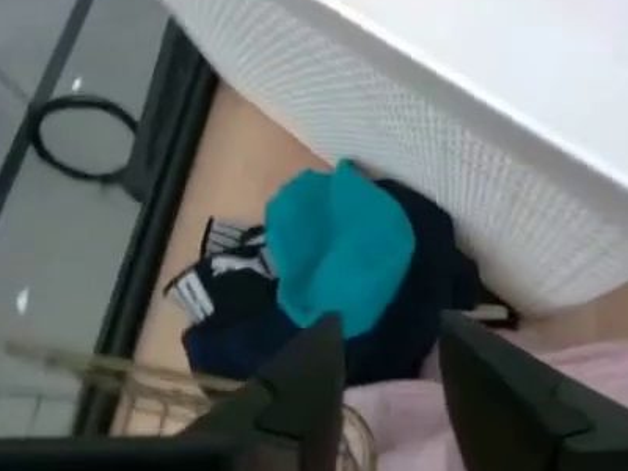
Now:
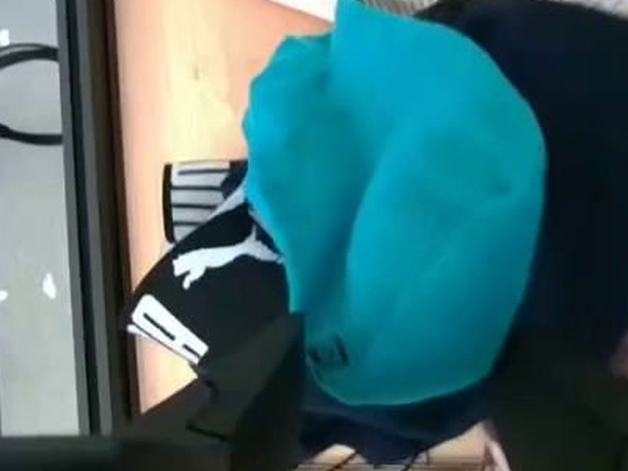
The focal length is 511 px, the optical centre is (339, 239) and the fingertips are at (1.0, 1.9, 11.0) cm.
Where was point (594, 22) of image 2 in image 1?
[440, 212]
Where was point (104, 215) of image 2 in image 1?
[157, 234]
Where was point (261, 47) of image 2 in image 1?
[291, 169]
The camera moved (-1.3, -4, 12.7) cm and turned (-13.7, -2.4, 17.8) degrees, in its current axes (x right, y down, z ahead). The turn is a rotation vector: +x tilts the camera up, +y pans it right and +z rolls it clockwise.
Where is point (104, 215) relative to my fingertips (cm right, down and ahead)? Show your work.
In image 1: (157, 234)
Lens distortion: small
Without the rotation = (157, 234) rotated by (13.7, 2.4, -17.8) degrees = (166, 166)
Shift in x = 166 − 104 = 62 px
Pixels from centre = 166 − 339 = -173 px
Depth = (focal length × move right − pixels from centre × move ahead) / shift = (511 × (-1.3) − (-173) × 12.7) / 62 = (-664.3 − (-2197.1)) / 62 = 1532.8 / 62 = 24.7 cm
Right of the camera = (x − centre x) × depth / focal length = (104 − 339) × 24.7 / 511 = -11.4 cm
Down from the camera = (y − centre y) × depth / focal length = (215 − 239) × 24.7 / 511 = -1.2 cm
From the fingertips = (right, down, depth) − fingertips = (-11.4, -1.2, 24.7) − (1.0, 1.9, 11.0) = (-12.4, -3.1, 13.7) cm
Between the fingers? no
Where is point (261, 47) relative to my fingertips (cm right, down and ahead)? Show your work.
In image 1: (291, 169)
Lens distortion: small, but the point shifts too little to triangulate reliably
Depth by eye ≈ 23.9 cm
Right of the camera = (x − centre x) × depth / focal length = (261 − 339) × 23.9 / 511 = -3.6 cm
Down from the camera = (y − centre y) × depth / focal length = (47 − 239) × 23.9 / 511 = -9.0 cm
From the fingertips = (right, down, depth) − fingertips = (-3.6, -9.0, 23.9) − (1.0, 1.9, 11.0) = (-4.6, -10.9, 12.9) cm
Between the fingers? no
